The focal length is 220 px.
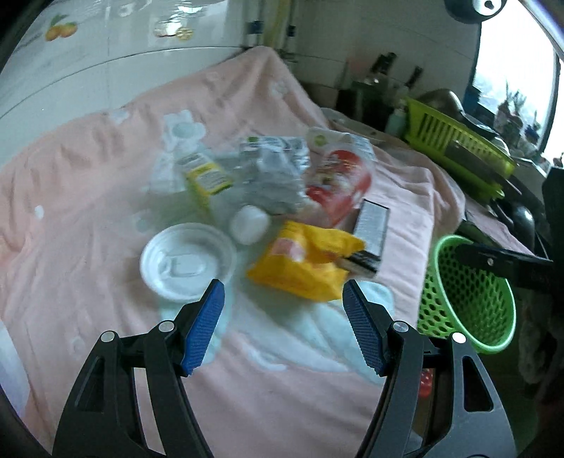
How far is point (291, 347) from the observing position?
0.165 metres

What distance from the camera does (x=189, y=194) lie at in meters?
0.293

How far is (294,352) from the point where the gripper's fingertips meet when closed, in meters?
0.078

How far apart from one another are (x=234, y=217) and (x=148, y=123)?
0.927ft

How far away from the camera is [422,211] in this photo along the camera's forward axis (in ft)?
1.104

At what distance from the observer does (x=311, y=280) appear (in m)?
0.181

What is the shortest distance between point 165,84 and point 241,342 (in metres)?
0.463

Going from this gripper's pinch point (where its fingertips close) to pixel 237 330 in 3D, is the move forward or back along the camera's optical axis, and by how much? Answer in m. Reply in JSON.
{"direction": "forward", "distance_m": 0.040}

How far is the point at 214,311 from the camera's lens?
0.095 m

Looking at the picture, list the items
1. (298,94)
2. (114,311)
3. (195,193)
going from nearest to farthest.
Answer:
1. (114,311)
2. (195,193)
3. (298,94)

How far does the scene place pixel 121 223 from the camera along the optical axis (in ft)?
0.768

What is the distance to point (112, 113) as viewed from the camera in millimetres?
245

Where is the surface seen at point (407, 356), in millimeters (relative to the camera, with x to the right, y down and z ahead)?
(40, 42, 53)

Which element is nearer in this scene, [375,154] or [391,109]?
[375,154]

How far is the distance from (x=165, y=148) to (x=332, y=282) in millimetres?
376

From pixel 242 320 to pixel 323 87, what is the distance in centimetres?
76.3

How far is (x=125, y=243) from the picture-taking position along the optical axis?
213mm

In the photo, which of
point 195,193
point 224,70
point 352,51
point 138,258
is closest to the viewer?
point 138,258

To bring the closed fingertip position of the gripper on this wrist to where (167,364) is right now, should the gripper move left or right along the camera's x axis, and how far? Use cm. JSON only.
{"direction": "left", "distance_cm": 3.6}

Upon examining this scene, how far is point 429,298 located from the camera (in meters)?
0.297

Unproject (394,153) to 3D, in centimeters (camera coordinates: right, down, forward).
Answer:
(30.5, -20.5, 51.9)

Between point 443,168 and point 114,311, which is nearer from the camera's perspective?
point 114,311

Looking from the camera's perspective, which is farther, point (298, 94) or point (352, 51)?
point (352, 51)

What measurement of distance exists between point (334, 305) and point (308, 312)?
0.090ft

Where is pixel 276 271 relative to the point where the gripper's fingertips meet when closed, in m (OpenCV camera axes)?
(-0.007, 0.005, 0.068)

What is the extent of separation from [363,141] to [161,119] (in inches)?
14.95

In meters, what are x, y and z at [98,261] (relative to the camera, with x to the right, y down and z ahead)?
(-0.221, 0.040, 0.186)
